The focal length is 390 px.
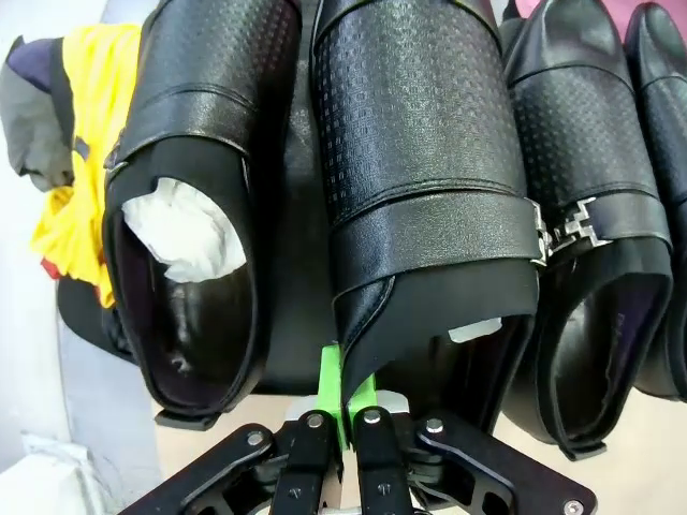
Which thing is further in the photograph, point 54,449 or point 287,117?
point 54,449

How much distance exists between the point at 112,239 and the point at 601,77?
10.02 inches

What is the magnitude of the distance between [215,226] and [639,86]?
0.860ft

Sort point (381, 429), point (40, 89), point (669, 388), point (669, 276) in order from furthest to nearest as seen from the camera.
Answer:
point (40, 89), point (669, 388), point (669, 276), point (381, 429)

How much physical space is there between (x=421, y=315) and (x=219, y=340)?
13.2 centimetres

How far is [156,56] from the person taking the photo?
142 mm

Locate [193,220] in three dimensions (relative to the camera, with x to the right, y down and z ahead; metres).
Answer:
(-0.065, -0.019, 0.158)

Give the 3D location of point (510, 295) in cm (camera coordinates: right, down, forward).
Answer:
(4.8, 0.9, 10.7)

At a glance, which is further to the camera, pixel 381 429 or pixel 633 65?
pixel 633 65

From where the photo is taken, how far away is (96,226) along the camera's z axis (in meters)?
0.609

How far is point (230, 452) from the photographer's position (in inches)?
3.57

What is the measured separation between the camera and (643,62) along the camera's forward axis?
17.0 cm

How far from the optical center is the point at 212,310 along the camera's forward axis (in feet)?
0.659

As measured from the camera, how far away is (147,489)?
120.6 cm

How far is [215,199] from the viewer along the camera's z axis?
0.408 feet

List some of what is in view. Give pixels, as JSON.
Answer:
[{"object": "shoe", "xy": [429, 182]}]

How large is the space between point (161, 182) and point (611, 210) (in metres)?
0.189

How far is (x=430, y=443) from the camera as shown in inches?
3.59
